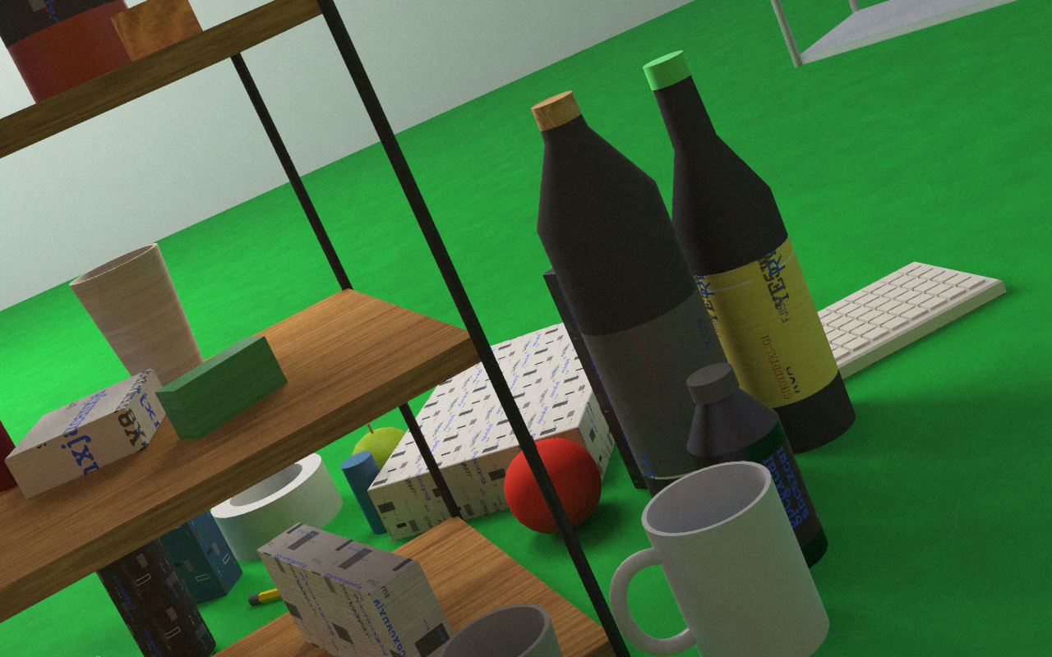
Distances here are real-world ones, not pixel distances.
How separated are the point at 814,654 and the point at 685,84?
0.399m

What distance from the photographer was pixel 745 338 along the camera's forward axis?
3.113 ft

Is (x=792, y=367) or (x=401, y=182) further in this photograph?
(x=792, y=367)

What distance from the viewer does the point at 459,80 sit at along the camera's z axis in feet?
14.223

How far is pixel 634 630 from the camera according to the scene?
2.441 ft

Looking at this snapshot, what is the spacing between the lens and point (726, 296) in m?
0.941

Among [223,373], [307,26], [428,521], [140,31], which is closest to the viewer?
[140,31]

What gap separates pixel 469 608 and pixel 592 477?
0.459 ft

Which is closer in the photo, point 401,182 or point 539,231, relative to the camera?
point 401,182

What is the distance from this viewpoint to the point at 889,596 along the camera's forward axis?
756 mm

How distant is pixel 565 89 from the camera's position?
3585 mm

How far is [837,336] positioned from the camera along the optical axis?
1.105 metres

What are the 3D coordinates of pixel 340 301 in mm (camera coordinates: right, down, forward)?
(-139, -20, 992)

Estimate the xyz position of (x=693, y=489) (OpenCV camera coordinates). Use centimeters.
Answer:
(9.9, 9.5, 77.8)

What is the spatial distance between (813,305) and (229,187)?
11.713 ft

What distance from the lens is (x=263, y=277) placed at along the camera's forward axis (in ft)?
8.970

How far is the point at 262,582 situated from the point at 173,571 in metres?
0.134

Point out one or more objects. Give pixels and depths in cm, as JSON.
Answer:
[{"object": "bottle", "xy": [748, 270], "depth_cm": 92.9}]
